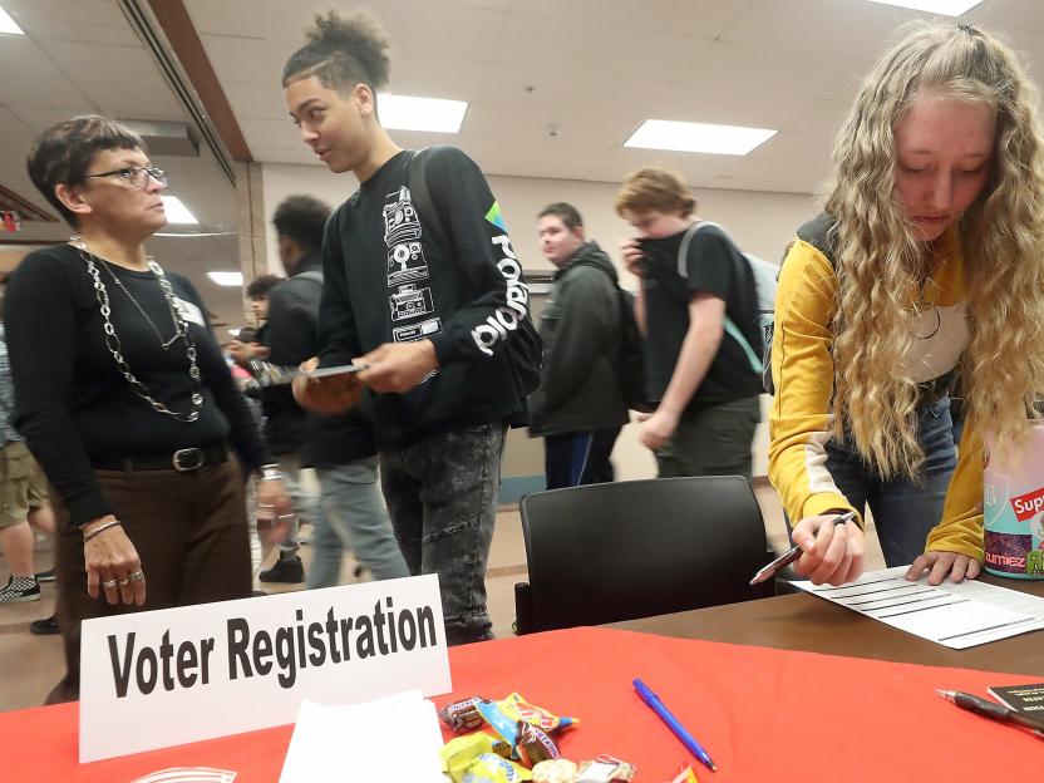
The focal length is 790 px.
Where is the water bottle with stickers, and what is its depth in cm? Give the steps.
Location: (1023, 505)
Endpoints: (1019, 577), (1028, 422)
Apparent size = sqrt((1028 - 1019)**2 + (577 - 422)**2) = 155 px
Actual size ~ 19.8 cm
Distance from the camera = focal length * actual size / apparent size = 790 * 19.8 / 155 = 100.9 cm
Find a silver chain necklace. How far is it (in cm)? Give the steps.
Location: (166, 345)
Endpoints: (80, 237), (195, 420)
Apparent size = sqrt((195 - 80)**2 + (420 - 237)**2) = 216 px
Actual size ~ 35.1 cm
Distance from the camera = focal length * actual size / apparent size = 790 * 35.1 / 216 = 128.4 cm
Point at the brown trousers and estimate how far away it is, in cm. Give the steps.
Location: (165, 545)
Endpoints: (47, 700), (242, 484)
Apparent size = sqrt((242 - 47)**2 + (700 - 484)**2) = 291 px
Actual size ~ 50.3 cm
Distance from the camera = focal length * actual size / apparent size = 790 * 50.3 / 291 = 136.6 cm
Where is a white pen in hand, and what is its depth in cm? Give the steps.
Location: (793, 553)
Endpoints: (749, 584), (855, 511)
Apparent size = sqrt((855 - 749)**2 + (584 - 511)**2) = 129 px
Actual size ~ 15.0 cm
Distance from the camera = focal length * actual size / apparent size = 790 * 15.0 / 129 = 91.9 cm
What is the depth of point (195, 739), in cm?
70.4
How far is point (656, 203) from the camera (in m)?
1.91
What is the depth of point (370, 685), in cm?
75.4
